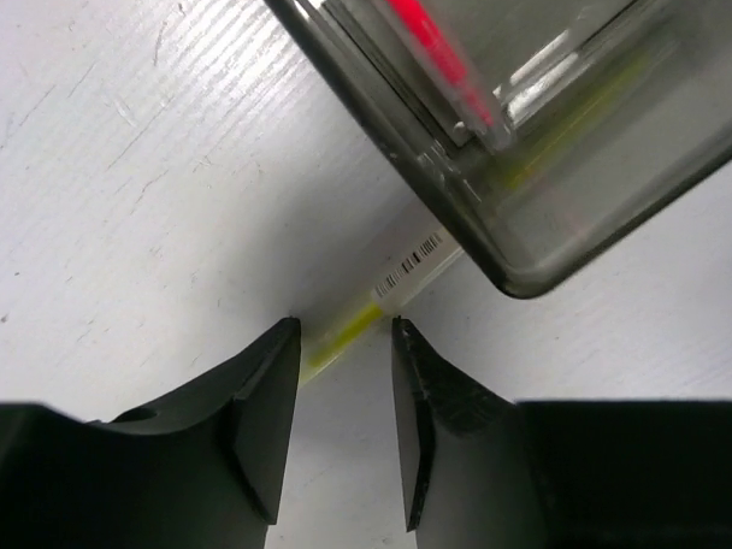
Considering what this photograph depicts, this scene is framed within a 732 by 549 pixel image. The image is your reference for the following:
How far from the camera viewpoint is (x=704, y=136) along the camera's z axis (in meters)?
0.069

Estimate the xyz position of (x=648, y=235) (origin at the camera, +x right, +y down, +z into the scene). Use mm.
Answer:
(84, -12, 140)

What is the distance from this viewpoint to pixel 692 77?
123 mm

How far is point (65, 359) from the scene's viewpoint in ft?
0.507

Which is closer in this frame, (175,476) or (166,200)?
(175,476)

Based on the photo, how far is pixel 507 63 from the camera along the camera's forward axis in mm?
121

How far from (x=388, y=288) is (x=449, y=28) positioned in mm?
73

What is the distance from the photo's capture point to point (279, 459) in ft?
0.393

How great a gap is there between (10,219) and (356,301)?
4.11 inches

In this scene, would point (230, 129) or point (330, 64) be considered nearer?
point (330, 64)

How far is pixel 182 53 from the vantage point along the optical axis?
0.118 m

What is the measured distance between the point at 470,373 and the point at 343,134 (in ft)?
0.289

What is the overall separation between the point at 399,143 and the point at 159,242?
9.7cm

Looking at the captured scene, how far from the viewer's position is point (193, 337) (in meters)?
0.152

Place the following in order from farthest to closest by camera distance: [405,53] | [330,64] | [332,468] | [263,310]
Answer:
[332,468], [263,310], [405,53], [330,64]

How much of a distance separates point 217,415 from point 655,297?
13.8cm

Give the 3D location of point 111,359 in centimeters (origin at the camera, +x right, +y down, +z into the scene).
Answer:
(-8.4, 2.8, 15.5)

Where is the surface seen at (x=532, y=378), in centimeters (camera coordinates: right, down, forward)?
(5.7, 3.5, 16.0)

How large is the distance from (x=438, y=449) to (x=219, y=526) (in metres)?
0.037

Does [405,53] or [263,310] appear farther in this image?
[263,310]

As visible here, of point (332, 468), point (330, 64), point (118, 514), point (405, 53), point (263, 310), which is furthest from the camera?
point (332, 468)

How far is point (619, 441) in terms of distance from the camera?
3.3cm

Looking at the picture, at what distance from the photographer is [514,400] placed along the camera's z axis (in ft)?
0.538
